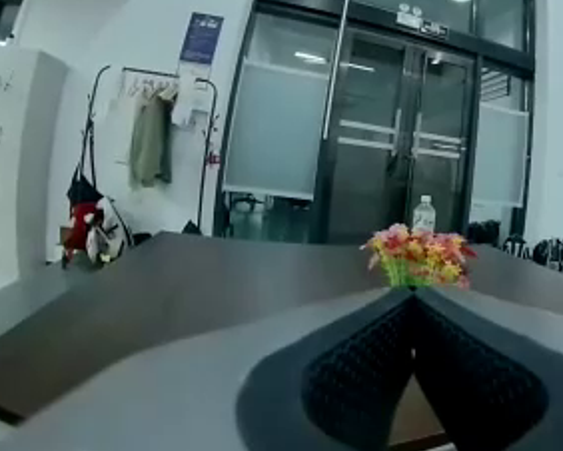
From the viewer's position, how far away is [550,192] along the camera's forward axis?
2544mm

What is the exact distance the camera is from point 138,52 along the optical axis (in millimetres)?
2479

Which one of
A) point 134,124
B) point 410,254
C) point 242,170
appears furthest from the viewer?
point 242,170

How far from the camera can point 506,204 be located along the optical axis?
2.95 m

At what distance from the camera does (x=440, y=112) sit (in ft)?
9.04

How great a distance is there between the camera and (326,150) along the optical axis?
285.4cm

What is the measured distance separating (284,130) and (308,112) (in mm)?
290

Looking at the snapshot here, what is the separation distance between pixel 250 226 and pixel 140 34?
2017 mm

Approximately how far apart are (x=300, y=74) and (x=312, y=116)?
441mm

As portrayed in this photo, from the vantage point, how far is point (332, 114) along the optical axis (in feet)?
9.22

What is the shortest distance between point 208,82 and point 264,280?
6.900ft

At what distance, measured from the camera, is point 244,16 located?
2.46m

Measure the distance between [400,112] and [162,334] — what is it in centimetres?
295.7

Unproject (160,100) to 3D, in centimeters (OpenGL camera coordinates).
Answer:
(-93.1, 84.5, -221.5)

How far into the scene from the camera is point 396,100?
2.76 meters

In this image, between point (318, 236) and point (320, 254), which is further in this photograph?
point (318, 236)

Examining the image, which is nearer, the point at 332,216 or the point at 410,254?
the point at 410,254

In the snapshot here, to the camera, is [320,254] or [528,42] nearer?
[320,254]

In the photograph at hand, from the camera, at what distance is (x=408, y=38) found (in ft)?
8.49

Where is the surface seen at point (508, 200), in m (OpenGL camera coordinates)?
(2.640, 0.170, -2.938)

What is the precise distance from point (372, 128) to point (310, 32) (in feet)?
3.91

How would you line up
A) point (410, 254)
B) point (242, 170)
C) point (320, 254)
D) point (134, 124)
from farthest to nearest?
point (242, 170) → point (134, 124) → point (320, 254) → point (410, 254)

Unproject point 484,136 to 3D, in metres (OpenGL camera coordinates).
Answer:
(2.250, 0.947, -2.792)
